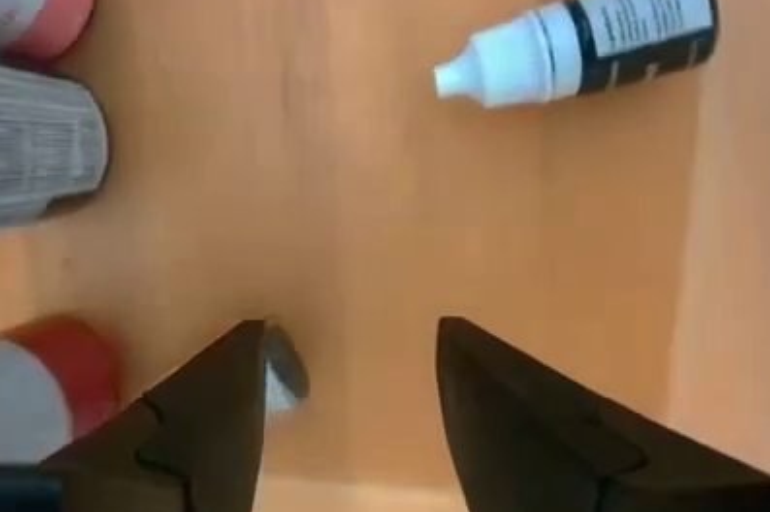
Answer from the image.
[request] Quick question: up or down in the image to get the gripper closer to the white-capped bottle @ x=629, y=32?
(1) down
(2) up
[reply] 2
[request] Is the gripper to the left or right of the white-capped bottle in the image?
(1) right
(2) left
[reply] 2
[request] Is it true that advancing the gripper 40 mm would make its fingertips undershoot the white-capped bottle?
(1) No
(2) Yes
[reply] 1
